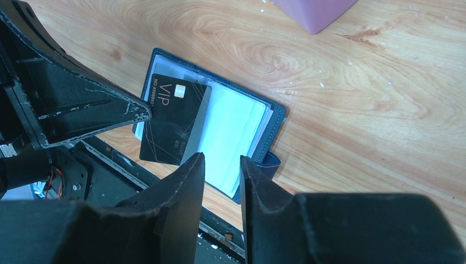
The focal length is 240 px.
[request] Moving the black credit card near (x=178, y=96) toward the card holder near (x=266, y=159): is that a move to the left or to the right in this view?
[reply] Right.
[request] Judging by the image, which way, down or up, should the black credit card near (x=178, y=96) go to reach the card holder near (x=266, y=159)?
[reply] Down.
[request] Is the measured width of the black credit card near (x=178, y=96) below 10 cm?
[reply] Yes.
